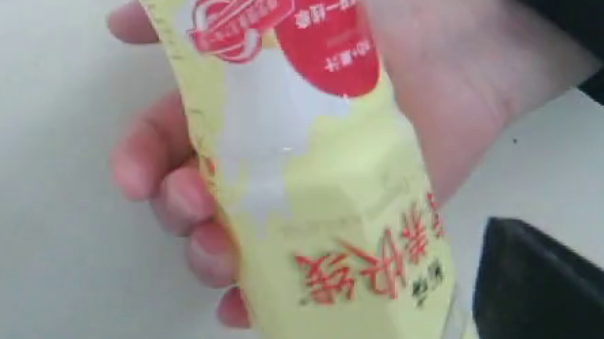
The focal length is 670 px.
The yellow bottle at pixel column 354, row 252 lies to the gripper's right.
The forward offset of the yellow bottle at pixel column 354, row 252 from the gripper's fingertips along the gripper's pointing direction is 1 cm.
